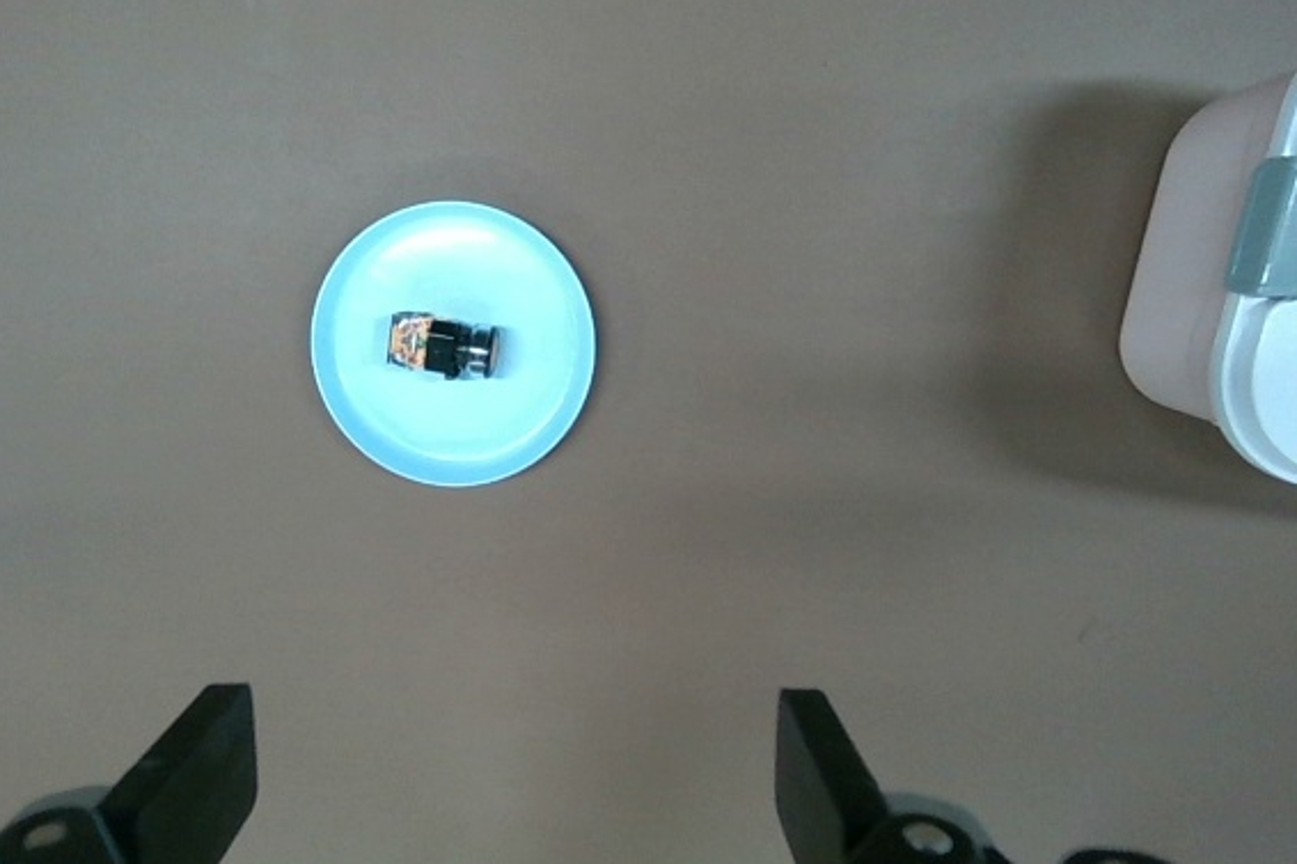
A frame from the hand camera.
Q: How broad is the pale blue plate @ (454,260)? Round it. Use a full sentence.
A: The span of the pale blue plate @ (454,260) from edge to edge is 18 centimeters.
Q: What's the camera depth reading for the pale blue plate @ (454,260)? Round it. Use a full sentence.
A: The pale blue plate @ (454,260) appears at a camera distance of 58 centimeters.
